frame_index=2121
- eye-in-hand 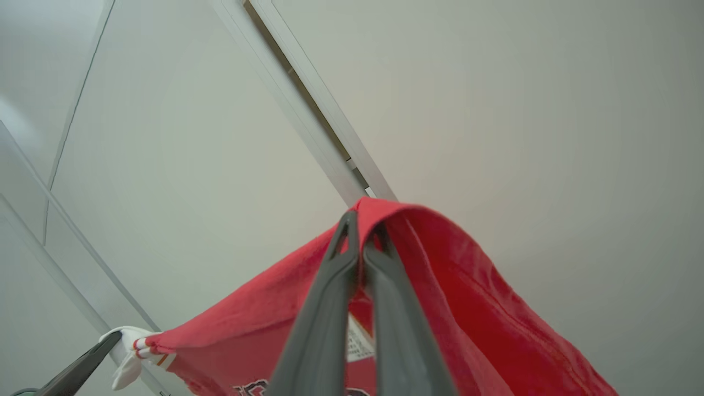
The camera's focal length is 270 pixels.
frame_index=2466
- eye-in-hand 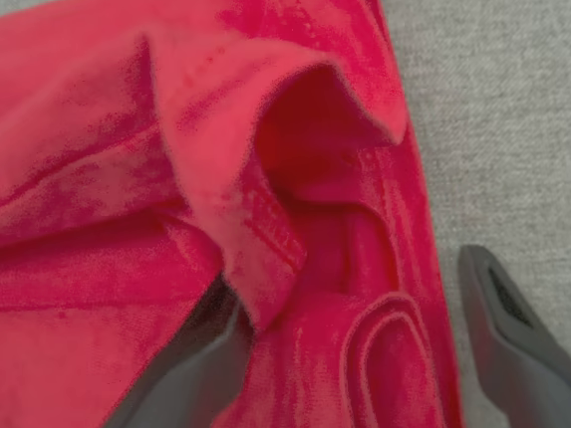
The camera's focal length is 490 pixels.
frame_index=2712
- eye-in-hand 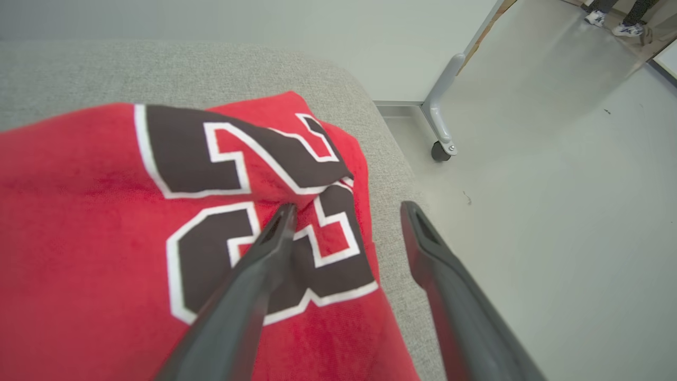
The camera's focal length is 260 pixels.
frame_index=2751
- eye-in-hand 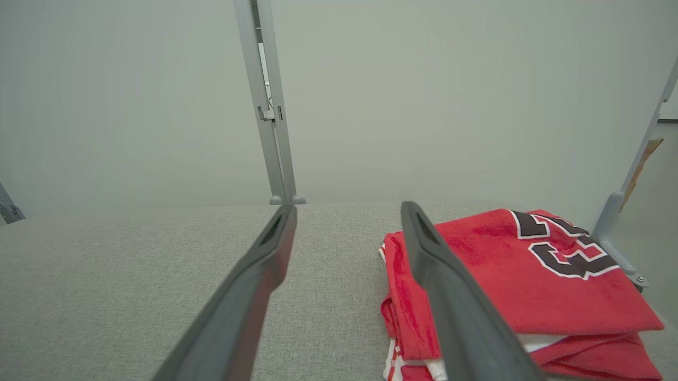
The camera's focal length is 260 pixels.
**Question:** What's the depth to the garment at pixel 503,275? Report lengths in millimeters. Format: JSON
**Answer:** {"estimate_mm": 228}

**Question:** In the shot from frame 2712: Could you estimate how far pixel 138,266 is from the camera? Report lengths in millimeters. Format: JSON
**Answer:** {"estimate_mm": 85}

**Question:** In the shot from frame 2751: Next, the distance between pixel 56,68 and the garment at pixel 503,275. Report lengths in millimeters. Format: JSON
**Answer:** {"estimate_mm": 1098}

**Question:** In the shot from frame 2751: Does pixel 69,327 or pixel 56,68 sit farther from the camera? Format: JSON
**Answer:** {"estimate": "pixel 56,68"}

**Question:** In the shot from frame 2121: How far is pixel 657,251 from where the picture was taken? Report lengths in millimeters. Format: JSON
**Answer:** {"estimate_mm": 327}

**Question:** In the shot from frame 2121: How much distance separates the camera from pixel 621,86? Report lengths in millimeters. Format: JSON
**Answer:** {"estimate_mm": 289}

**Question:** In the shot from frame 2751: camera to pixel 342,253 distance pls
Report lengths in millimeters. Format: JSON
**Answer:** {"estimate_mm": 346}

